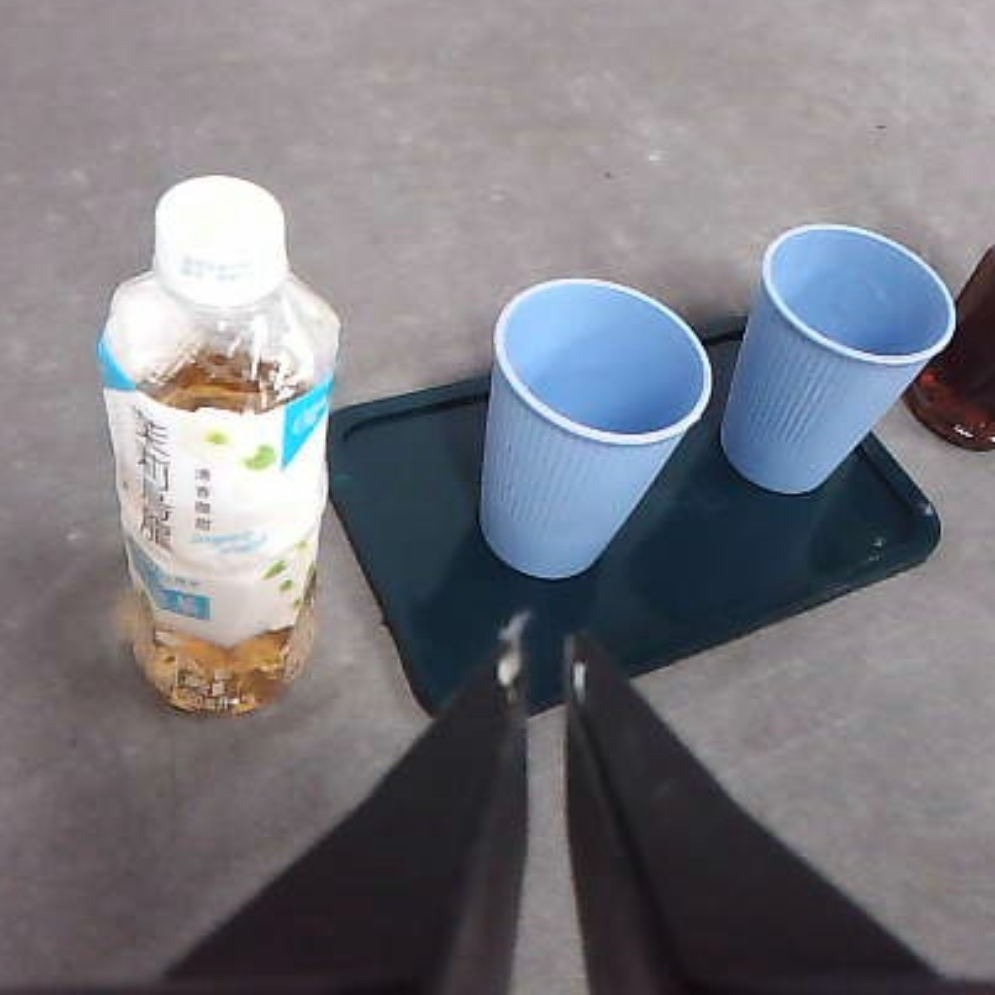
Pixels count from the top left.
To grasp the bottle at (220, 346), what opening width is needed? Answer: 6 centimeters
Pick the nearer of the bottle at (220, 346) and the dark tray at (719, 556). Answer: the bottle
